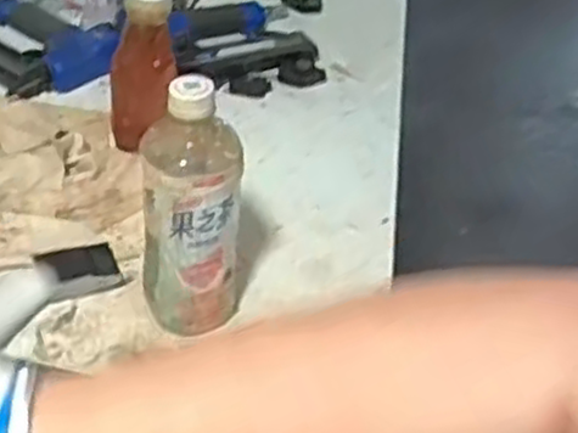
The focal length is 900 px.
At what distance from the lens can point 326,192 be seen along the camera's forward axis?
0.845 metres

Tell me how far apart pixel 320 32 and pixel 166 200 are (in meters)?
0.561

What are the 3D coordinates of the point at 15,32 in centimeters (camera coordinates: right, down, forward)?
(-31.6, -21.3, 100.7)

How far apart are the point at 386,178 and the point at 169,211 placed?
318mm

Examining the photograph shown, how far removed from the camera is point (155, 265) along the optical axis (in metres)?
0.653

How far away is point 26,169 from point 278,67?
334mm

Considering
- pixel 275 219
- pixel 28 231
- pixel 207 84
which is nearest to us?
pixel 207 84

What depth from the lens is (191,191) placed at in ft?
1.947

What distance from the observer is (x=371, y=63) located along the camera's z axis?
1.021m

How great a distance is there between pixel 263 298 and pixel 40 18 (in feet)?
1.549

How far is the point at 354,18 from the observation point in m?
1.086

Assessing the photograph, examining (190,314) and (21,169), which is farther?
(21,169)

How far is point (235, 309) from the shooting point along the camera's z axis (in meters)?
0.694

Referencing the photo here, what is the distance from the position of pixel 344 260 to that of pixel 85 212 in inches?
9.16

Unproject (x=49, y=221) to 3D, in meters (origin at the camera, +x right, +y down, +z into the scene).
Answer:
(-0.204, 0.005, 0.749)

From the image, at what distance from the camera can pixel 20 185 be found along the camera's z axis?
0.764 meters

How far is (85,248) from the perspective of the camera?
0.711m

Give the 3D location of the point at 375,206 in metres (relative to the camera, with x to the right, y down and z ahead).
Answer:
(0.078, -0.010, 0.837)

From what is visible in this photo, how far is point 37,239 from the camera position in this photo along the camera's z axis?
2.428 feet

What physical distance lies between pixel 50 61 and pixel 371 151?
0.345 meters

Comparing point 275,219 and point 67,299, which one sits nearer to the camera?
point 67,299

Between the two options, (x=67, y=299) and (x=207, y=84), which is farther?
(x=67, y=299)

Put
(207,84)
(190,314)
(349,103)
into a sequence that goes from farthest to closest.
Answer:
(349,103), (190,314), (207,84)
